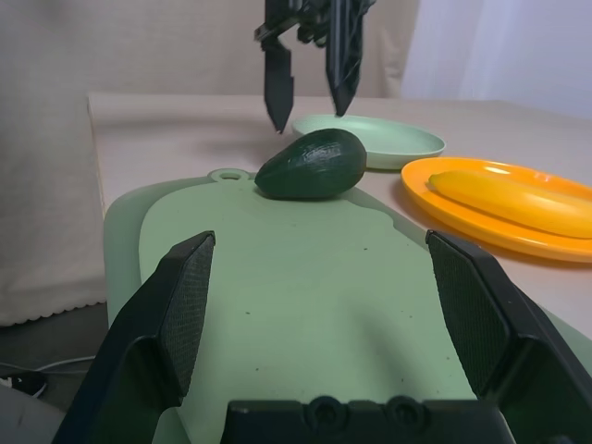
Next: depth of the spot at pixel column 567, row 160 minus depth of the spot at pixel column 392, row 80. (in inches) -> -24.6
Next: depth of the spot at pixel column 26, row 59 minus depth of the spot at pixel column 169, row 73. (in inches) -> -5.3
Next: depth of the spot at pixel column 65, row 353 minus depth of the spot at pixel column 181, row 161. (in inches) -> 23.0
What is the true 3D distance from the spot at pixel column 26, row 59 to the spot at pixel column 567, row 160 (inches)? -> 38.7
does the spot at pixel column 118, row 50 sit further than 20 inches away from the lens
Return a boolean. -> true
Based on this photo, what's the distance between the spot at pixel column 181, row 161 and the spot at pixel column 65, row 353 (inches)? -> 33.7
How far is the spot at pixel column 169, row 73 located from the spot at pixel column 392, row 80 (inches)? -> 25.9
